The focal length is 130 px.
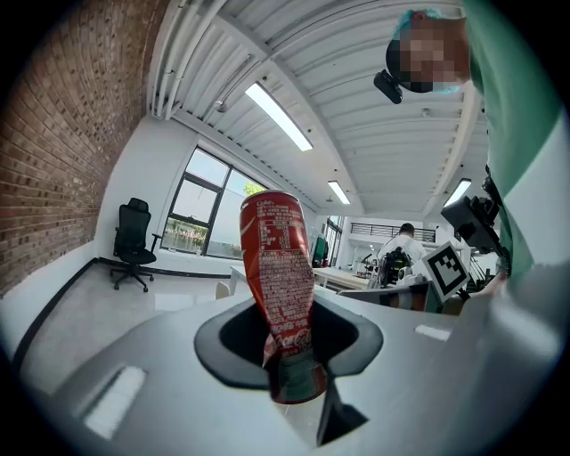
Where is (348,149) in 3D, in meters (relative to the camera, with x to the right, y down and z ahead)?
(1.127, -1.351, 2.027)

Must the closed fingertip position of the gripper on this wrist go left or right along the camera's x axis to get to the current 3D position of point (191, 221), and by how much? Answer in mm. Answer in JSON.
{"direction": "left", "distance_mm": 1869}

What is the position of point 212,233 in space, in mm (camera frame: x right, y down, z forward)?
(-1580, 158, 2784)

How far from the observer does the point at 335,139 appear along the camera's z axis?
1.846 meters

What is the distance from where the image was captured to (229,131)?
219.5 cm

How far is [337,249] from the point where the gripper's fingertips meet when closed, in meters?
5.995

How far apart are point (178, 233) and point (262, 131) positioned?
2494 mm

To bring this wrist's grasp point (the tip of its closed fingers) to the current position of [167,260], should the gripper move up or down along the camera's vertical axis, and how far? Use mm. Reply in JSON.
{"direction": "down", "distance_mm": 540}

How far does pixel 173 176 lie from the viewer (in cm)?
186.5

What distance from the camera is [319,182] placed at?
3.466m

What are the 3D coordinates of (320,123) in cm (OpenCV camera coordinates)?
(47.5, -135.2, 147.8)

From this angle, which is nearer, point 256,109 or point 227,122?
point 256,109

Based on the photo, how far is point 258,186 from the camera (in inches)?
144.48

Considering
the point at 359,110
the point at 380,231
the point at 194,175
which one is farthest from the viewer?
the point at 380,231

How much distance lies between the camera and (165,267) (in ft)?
6.081

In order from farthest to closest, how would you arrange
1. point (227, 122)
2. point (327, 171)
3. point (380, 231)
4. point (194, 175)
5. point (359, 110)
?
point (380, 231) → point (327, 171) → point (194, 175) → point (227, 122) → point (359, 110)

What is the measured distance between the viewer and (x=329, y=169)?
9.147 feet

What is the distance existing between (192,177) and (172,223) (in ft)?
3.227

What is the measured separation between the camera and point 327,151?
2.246 m

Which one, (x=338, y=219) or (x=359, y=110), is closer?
(x=359, y=110)

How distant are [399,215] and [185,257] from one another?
5.737 metres

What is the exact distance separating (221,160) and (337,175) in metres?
2.689

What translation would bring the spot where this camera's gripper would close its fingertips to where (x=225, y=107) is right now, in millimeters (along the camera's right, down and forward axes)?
(-735, -1555, 1175)

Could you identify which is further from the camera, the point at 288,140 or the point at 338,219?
the point at 338,219

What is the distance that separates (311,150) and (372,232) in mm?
4495

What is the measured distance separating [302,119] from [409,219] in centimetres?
419.7

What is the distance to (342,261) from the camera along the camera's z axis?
5.445 metres
